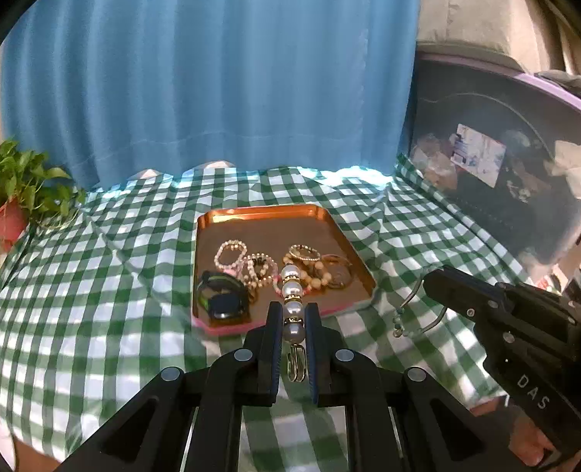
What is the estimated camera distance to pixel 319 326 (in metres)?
0.095

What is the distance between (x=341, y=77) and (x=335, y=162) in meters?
0.235

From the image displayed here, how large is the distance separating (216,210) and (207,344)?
10.40 inches

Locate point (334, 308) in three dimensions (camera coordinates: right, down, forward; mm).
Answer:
(54, 90, 281)

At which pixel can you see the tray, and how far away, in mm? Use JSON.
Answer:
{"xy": [252, 216], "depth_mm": 457}

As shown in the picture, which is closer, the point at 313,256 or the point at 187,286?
the point at 187,286

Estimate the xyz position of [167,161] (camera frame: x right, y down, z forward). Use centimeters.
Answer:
(-31.9, -19.7, 53.7)

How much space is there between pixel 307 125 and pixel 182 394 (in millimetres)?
587

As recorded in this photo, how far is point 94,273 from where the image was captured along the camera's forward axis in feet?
0.982

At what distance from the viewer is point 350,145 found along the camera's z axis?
23.20 inches

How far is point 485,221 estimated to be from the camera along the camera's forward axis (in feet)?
1.406

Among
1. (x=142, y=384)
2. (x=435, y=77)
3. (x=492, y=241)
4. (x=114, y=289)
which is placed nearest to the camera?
(x=142, y=384)

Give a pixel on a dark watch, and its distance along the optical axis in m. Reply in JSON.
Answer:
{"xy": [224, 300], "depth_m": 0.278}

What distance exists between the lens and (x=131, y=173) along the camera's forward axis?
541 millimetres

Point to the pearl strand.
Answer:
(291,294)

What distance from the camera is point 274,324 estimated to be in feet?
0.318

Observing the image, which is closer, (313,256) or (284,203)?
(313,256)

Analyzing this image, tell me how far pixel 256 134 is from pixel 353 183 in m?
0.290

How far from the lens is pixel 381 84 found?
0.505m

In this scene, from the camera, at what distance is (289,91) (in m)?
0.481
